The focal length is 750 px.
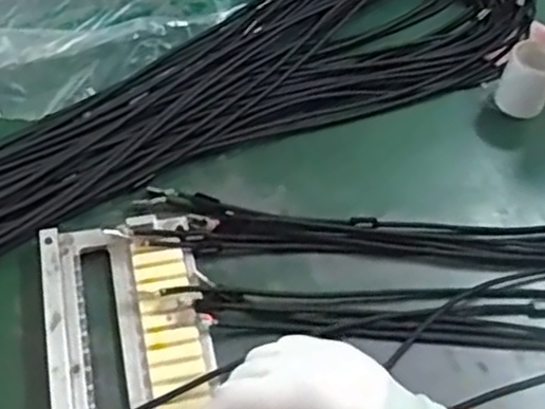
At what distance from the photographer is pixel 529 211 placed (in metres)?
0.585

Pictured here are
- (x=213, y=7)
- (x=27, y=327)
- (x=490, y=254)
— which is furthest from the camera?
(x=213, y=7)

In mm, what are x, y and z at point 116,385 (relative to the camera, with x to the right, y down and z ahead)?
(-95, 110, 463)

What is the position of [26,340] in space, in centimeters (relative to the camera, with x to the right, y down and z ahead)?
(-15.1, 8.3, 46.6)

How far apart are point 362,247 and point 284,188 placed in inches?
3.12

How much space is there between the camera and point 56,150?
0.548 metres

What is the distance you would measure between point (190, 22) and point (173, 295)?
0.846 ft

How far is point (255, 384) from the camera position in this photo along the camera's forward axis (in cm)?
37.6

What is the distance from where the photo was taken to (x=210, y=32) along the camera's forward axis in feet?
2.115

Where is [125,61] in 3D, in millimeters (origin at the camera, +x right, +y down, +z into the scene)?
(-119, -116, 605)

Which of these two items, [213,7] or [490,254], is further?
[213,7]

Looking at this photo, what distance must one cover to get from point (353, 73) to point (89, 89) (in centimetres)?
21.6

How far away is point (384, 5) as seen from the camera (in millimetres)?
667

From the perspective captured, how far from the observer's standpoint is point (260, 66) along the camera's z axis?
0.609 meters

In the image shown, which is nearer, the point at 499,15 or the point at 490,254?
the point at 490,254

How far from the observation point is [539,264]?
531 mm

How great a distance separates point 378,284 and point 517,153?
17.4 centimetres

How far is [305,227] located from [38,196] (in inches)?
7.40

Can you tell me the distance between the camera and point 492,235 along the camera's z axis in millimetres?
534

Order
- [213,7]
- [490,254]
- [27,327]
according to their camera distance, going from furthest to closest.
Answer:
[213,7], [490,254], [27,327]

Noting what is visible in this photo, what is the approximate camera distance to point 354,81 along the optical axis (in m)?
0.620

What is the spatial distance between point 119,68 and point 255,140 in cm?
12.7
